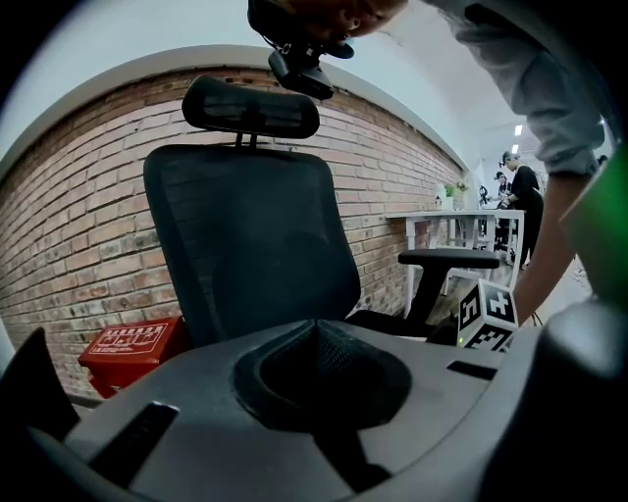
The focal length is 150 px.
The z-distance from the camera to the surface at 188,255 is 0.262 m.
The estimated distance from the surface at 340,147 to the surface at 391,145 is 0.464 m.
The distance between the camera and the surface at 294,178 comes out to 0.424 m.
